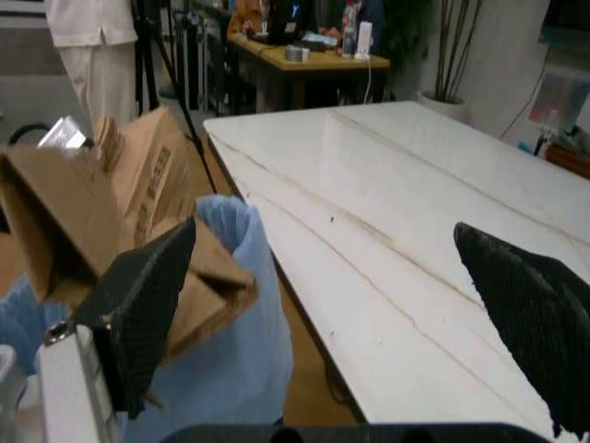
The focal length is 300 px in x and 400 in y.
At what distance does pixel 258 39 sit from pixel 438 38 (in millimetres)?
1684

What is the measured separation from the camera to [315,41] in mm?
2028

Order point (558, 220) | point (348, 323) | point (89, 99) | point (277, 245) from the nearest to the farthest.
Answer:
point (348, 323) < point (277, 245) < point (558, 220) < point (89, 99)

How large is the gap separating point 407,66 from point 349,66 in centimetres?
154.9

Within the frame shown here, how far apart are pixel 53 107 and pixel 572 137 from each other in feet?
13.530

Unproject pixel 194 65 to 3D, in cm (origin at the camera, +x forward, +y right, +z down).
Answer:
(311.7, -102.9, -124.0)

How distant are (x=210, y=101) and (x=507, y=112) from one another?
8.900 ft

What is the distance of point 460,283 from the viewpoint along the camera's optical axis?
0.410 m

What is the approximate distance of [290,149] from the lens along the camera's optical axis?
2.303ft

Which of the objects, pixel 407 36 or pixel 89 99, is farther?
pixel 407 36

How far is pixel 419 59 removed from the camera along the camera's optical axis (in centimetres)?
286.2

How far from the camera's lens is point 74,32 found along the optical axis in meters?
1.027

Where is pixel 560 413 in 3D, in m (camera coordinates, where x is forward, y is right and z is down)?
(0.077, 0.069, 0.037)

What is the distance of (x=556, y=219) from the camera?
56.0 centimetres

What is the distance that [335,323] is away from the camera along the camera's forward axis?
348mm

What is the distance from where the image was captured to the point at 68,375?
6.1 centimetres

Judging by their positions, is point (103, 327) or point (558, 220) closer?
point (103, 327)

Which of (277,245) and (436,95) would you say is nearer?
(277,245)

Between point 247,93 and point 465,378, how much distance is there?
8.010 ft

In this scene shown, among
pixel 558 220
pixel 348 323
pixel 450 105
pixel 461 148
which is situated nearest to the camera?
pixel 348 323

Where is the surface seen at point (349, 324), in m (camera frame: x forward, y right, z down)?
(0.348, 0.066, 0.088)

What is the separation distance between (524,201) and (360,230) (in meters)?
0.378

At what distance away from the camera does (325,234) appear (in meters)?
0.472
